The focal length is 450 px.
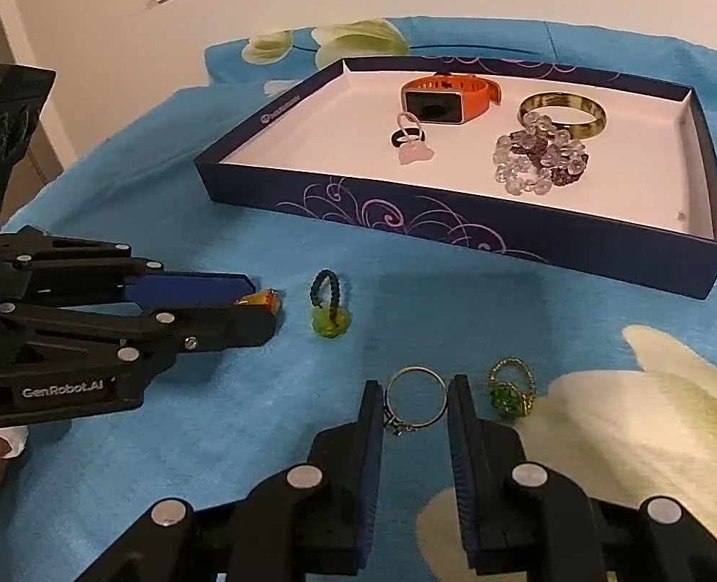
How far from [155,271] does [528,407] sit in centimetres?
16.2

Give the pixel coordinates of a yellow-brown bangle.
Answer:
(562, 114)

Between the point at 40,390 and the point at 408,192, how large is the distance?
16.3 cm

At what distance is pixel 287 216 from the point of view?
0.826 feet

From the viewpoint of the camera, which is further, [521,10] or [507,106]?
[521,10]

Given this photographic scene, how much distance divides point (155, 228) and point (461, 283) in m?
0.212

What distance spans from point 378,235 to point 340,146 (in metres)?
0.107

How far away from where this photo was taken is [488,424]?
9.6 centimetres

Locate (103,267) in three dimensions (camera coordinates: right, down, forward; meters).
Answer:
(-0.114, -0.010, 0.173)

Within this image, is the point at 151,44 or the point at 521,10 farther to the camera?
the point at 151,44

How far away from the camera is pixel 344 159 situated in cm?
28.2

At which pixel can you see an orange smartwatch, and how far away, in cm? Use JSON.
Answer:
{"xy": [447, 97], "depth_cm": 27.4}

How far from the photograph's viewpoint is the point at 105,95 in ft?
2.665

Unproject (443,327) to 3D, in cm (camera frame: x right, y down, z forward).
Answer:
(3.3, 1.4, 17.2)

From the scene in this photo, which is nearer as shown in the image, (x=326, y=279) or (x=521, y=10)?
(x=326, y=279)

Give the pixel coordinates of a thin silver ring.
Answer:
[415, 399]

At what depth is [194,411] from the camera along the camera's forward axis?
170 millimetres

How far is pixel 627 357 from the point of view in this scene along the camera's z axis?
0.459ft

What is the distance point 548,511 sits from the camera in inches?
2.54

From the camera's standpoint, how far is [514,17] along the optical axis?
339 mm

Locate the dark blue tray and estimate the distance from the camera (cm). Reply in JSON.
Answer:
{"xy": [468, 227], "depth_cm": 18.9}
